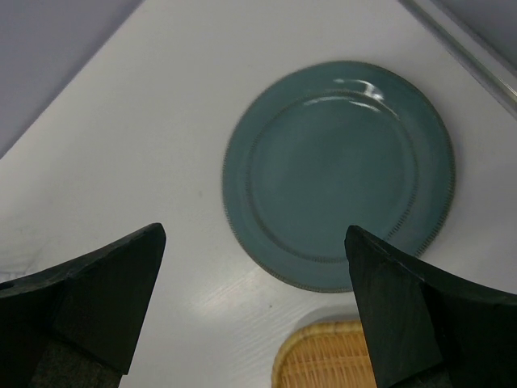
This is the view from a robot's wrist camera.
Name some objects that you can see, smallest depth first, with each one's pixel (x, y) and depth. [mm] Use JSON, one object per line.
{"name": "wicker basket", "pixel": [328, 355], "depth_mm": 286}
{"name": "green plate", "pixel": [327, 149], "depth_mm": 314}

